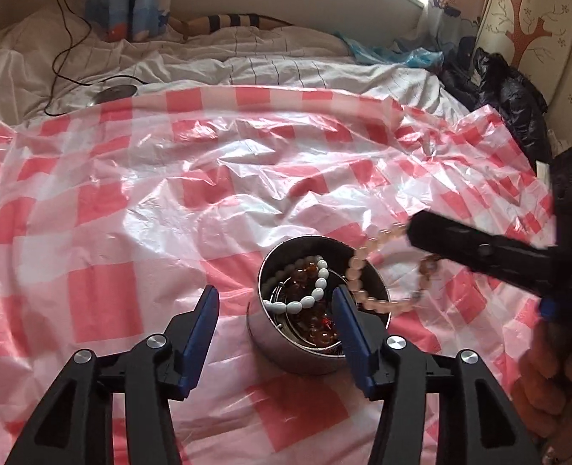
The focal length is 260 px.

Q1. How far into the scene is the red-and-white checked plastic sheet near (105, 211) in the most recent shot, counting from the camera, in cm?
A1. 19.1

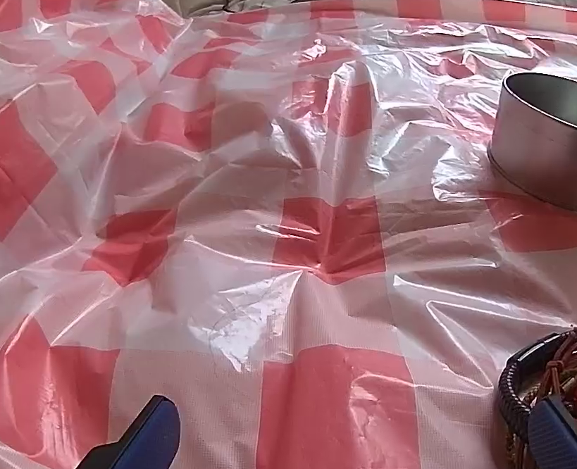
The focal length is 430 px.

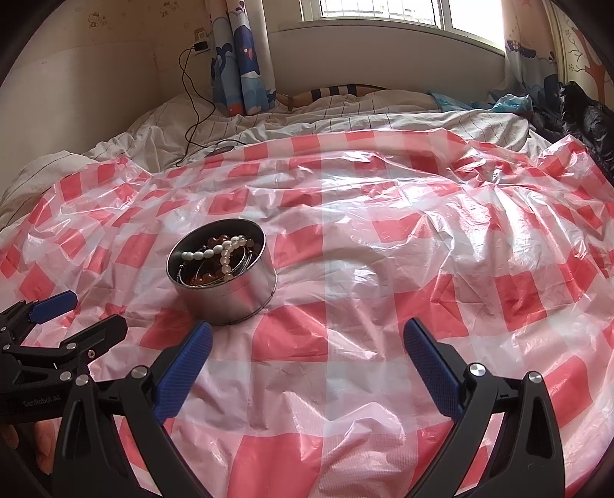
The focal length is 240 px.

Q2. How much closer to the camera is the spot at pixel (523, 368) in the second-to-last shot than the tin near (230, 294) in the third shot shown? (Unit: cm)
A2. 4.5

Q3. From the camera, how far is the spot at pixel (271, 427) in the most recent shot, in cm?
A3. 11.8

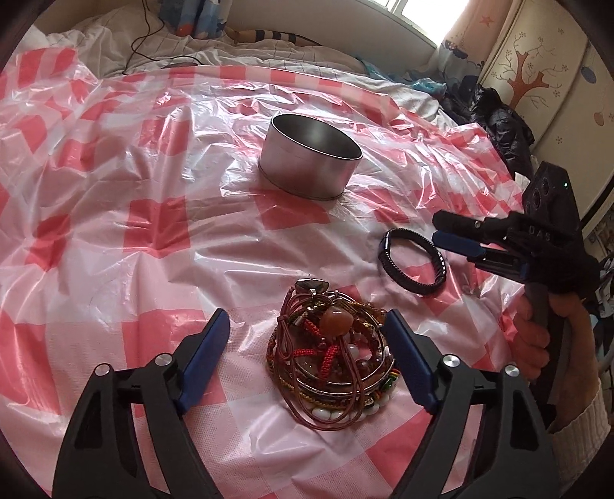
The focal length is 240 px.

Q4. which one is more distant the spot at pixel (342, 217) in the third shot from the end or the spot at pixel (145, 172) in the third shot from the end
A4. spot at pixel (145, 172) in the third shot from the end

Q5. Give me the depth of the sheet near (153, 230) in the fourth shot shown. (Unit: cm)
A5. 15.5

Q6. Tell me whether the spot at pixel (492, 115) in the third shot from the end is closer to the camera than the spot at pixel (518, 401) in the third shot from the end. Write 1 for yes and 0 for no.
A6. 0

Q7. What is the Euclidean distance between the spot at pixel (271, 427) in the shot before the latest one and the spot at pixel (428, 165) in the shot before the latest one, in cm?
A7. 45.9

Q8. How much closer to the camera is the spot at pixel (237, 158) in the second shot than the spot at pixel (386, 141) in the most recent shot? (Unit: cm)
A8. 16.6

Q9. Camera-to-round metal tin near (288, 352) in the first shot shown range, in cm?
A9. 14.9

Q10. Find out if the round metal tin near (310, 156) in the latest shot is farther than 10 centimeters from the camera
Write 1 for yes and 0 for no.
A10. 1

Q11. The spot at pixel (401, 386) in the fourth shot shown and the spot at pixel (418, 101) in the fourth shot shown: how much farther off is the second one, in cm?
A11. 61.3

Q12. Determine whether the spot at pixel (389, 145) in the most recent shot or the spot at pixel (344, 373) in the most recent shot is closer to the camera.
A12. spot at pixel (344, 373) in the most recent shot

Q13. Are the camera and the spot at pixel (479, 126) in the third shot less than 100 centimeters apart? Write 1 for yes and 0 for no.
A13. 1

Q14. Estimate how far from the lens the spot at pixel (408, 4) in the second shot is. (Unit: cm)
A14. 50.1

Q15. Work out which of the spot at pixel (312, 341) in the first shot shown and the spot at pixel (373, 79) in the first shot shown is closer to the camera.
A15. spot at pixel (312, 341) in the first shot shown

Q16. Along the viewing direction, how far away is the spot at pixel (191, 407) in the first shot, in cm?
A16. 13.4

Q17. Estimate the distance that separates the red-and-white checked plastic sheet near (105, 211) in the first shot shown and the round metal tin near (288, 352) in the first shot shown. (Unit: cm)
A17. 18.9

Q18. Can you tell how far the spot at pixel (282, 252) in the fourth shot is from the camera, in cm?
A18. 17.1

